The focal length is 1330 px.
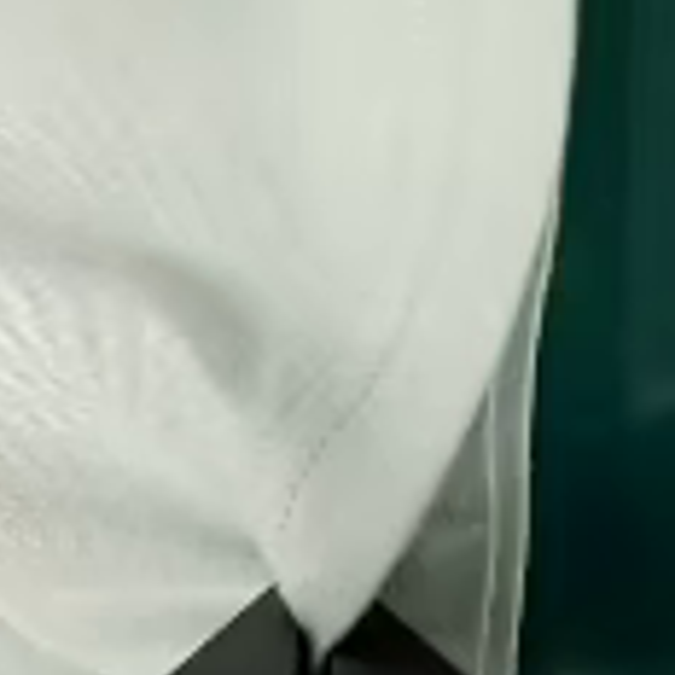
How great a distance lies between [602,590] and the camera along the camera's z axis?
18.0 cm

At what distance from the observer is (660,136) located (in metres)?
0.168

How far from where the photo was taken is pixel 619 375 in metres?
0.175

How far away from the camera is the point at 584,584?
7.12 inches

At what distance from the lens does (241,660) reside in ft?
0.443

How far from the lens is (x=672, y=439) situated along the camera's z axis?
174 millimetres

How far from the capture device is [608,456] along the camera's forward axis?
0.177 metres

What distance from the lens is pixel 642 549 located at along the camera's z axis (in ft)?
0.583
